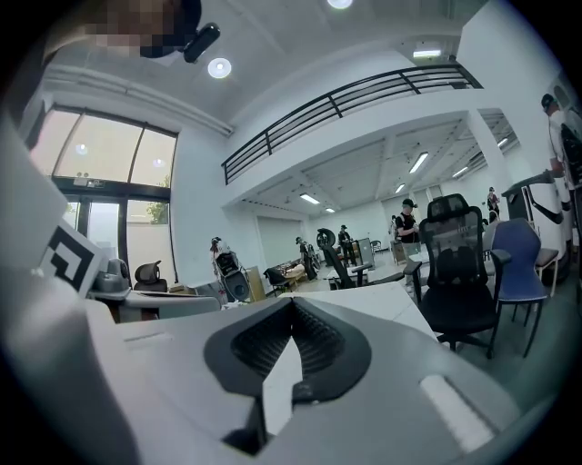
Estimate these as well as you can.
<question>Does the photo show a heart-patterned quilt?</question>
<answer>No.</answer>
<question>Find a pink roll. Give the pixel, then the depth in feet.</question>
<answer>I can't answer that: there isn't a pink roll in the photo.</answer>
<question>Point to any table.</question>
<answer>387,296</answer>
<question>Does pixel 303,247 or pixel 188,239 sit farther from the camera?</question>
<answer>Farther: pixel 303,247</answer>
<question>depth of pixel 295,286</question>
<answer>13.1 feet or so.</answer>
